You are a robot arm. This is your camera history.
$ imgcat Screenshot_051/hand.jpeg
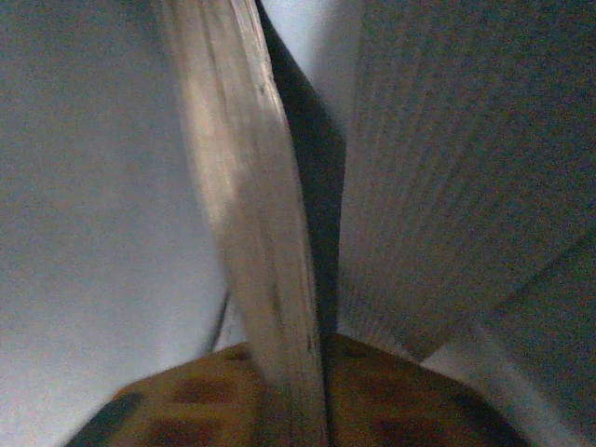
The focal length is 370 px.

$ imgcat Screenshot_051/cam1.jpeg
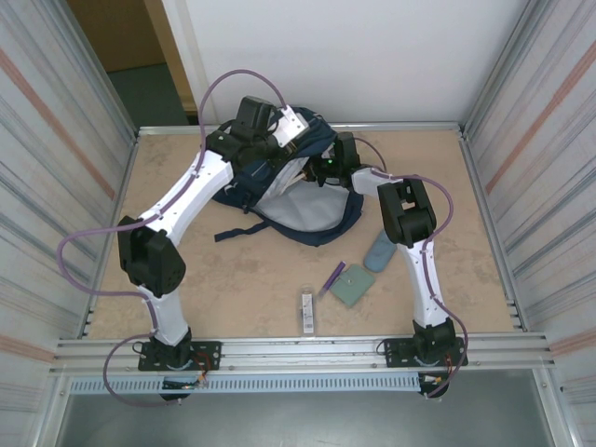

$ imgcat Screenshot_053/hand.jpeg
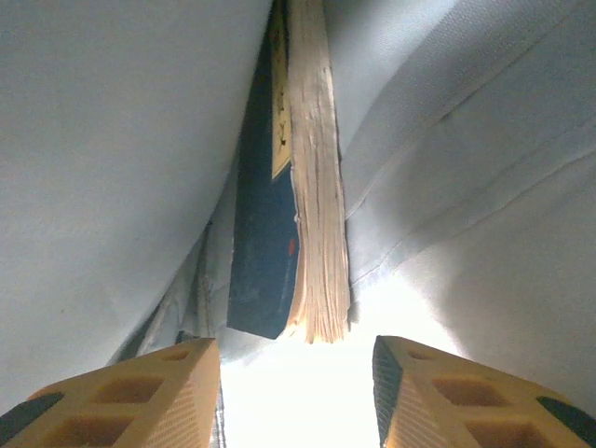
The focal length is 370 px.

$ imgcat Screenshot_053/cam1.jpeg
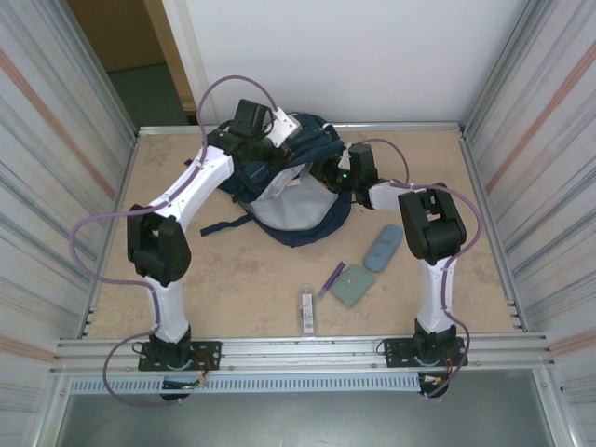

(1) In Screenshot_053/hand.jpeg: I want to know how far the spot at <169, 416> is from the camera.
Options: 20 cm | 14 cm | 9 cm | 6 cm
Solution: 6 cm
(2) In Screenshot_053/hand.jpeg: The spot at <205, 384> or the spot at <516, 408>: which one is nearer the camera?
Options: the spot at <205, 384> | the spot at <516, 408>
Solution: the spot at <516, 408>
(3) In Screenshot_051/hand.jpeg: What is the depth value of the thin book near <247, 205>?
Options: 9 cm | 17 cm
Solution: 9 cm
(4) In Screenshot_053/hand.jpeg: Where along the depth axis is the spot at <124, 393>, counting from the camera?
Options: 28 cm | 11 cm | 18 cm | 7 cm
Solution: 7 cm
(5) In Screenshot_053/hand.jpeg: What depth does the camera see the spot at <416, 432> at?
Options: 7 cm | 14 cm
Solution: 7 cm
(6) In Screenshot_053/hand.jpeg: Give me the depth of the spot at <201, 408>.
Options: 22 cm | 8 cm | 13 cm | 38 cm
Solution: 8 cm
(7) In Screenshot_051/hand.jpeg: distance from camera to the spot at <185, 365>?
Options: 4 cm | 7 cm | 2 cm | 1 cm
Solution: 7 cm
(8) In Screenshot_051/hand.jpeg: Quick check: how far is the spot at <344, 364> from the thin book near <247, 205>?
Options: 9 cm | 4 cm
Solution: 4 cm
